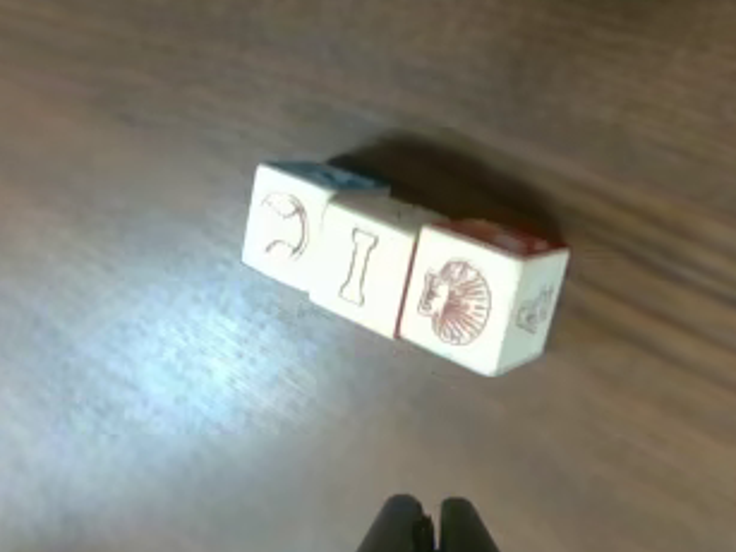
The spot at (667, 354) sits 0.187m from the camera.
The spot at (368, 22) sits 0.231m from the camera.
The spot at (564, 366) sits 0.204m from the camera.
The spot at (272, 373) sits 0.274m from the camera.
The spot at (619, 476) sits 0.198m from the camera.
